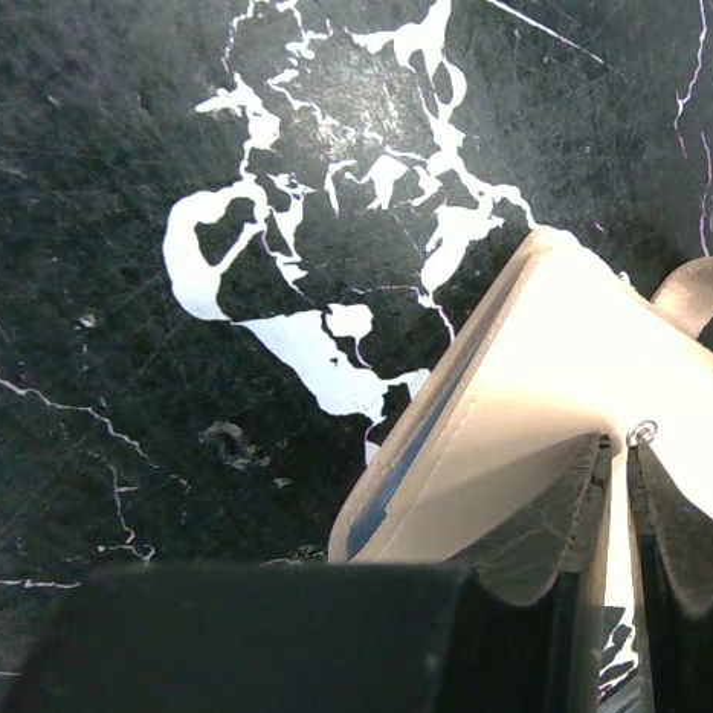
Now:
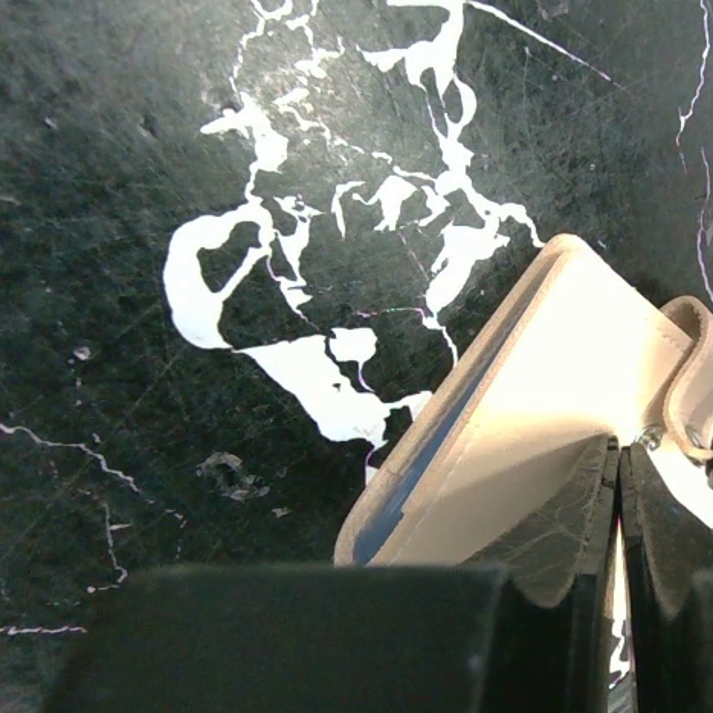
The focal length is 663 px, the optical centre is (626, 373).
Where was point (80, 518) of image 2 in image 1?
[89, 479]
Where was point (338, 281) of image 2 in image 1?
[332, 258]
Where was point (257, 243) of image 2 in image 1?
[252, 219]
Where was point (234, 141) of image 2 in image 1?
[227, 119]
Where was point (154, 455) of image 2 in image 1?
[158, 422]
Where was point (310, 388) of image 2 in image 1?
[308, 362]
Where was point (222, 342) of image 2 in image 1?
[220, 314]
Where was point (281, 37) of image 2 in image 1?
[271, 19]
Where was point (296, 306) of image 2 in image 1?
[292, 281]
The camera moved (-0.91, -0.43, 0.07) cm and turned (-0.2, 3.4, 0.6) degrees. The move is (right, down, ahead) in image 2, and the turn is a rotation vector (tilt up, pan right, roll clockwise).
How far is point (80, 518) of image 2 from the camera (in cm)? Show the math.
In image 1: (89, 479)
Lens distortion: too large to triangulate
Depth by eye ≈ 9.5 cm
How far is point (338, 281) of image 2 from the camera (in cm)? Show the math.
In image 1: (332, 258)
Lens distortion: small
With the camera's turn undone = (332, 258) rotated by (0.2, -3.4, -0.6) degrees = (282, 256)
Parallax in x = 282 − 338 = -56 px
Pixels from centre = 282 − 626 = -344 px
Depth = (focal length × move right − pixels from centre × move ahead) / parallax = (663 × (-0.91) − (-344) × 0.07) / (-56) = (-603.33 − (-24.08)) / (-56) = -579.25 / (-56) = 10.3 cm
